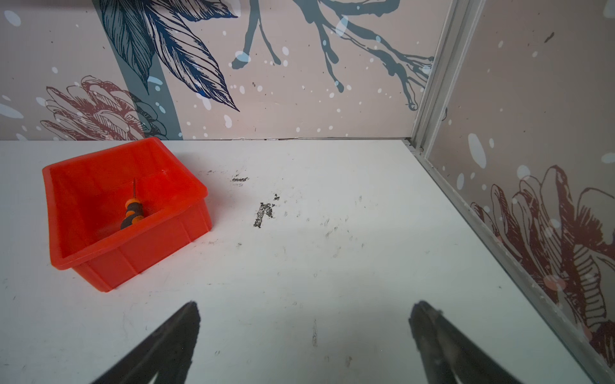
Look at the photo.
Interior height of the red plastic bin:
55 mm
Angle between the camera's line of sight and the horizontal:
39°
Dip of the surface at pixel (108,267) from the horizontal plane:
84°
